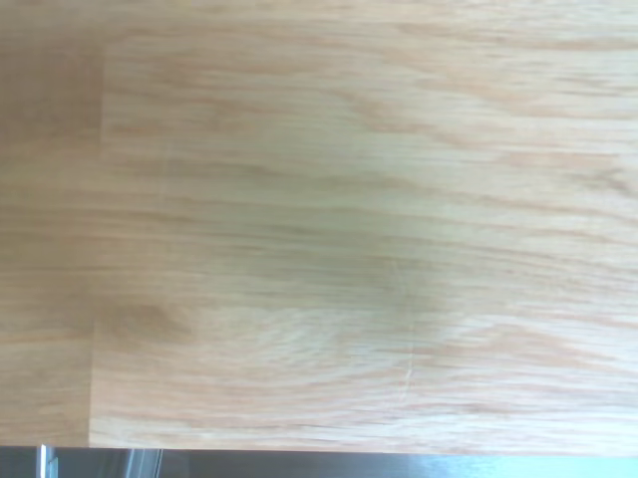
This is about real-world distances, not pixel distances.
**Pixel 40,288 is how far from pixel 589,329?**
22.8 cm

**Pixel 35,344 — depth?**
24.6 cm

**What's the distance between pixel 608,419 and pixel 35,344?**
24.0 cm

